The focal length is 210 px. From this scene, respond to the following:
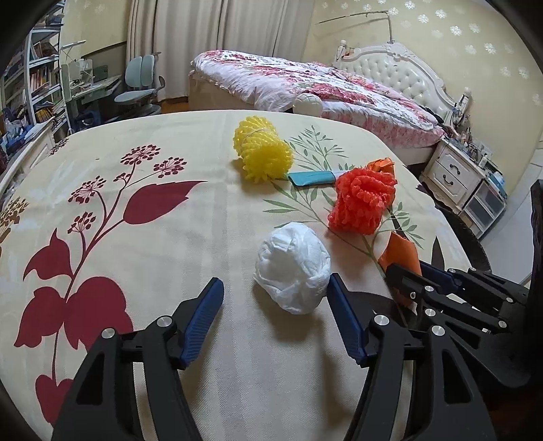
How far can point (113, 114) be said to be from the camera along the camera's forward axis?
1650 mm

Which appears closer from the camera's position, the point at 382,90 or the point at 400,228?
the point at 400,228

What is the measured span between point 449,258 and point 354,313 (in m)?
0.210

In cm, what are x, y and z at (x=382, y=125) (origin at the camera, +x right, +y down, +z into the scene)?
(52.1, -48.6, 79.7)

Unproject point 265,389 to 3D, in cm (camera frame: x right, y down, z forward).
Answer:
(-0.4, 9.0, 9.0)

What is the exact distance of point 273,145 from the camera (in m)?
0.182

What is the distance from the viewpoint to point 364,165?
0.277 metres

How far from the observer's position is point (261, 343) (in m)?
0.109

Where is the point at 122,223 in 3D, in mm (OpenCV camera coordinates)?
(-131, -4, 147)

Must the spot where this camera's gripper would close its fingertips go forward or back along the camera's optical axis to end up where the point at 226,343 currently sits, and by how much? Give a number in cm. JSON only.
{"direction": "back", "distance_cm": 2.5}

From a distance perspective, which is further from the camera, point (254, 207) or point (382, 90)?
point (382, 90)

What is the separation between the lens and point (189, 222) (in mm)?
159

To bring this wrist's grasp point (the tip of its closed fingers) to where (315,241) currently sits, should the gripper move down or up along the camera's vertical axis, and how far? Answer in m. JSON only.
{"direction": "up", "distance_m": 0.027}

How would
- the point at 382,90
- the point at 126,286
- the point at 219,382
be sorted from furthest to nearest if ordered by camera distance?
the point at 382,90, the point at 126,286, the point at 219,382

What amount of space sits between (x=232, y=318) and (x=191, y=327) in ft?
0.153

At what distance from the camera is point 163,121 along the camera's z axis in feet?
0.975

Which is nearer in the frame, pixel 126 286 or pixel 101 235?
pixel 126 286

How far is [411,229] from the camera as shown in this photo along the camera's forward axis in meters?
0.201

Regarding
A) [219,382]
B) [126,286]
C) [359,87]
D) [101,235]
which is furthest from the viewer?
[359,87]

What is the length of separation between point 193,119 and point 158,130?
0.065 metres

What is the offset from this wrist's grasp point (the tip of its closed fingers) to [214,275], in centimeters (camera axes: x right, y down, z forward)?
(-3.9, -0.3, 0.3)

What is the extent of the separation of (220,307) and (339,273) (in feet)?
0.294

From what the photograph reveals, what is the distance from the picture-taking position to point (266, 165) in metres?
0.186

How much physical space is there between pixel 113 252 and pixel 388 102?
4.687ft

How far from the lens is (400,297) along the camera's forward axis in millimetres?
136

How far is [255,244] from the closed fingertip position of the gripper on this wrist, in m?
0.036

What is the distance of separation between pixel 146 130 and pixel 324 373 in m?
0.385
